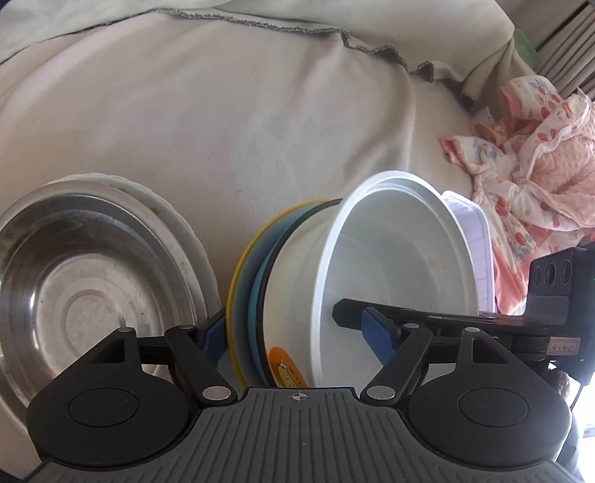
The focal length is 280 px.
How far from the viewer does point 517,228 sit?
14.00 inches

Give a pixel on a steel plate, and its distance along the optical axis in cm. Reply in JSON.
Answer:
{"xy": [82, 282], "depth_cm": 15.3}

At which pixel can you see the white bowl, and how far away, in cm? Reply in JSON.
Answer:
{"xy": [394, 260], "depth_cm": 17.2}

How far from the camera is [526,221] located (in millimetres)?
362

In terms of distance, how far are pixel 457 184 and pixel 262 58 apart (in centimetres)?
32.5

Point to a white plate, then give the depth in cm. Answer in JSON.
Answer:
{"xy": [175, 230], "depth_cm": 14.6}

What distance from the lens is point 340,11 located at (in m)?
0.340

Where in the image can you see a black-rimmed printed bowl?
(286, 297)

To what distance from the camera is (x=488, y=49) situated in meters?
0.410

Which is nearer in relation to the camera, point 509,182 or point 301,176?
point 301,176

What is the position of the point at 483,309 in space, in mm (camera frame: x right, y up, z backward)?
(237, -83, -293)

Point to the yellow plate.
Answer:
(233,294)

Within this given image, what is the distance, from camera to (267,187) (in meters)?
0.236

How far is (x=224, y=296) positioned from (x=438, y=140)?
39.1 cm

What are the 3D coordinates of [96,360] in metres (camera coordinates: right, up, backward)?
(-0.062, -0.036, -0.064)

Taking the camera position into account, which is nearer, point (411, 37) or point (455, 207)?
point (455, 207)

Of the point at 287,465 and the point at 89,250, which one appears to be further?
the point at 89,250

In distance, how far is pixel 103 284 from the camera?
0.519 feet

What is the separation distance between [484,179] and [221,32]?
0.458 meters

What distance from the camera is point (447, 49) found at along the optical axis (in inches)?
16.88

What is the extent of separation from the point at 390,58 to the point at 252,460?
0.563 metres

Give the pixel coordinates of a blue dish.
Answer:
(257, 297)

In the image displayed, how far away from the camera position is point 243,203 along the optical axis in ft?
0.732
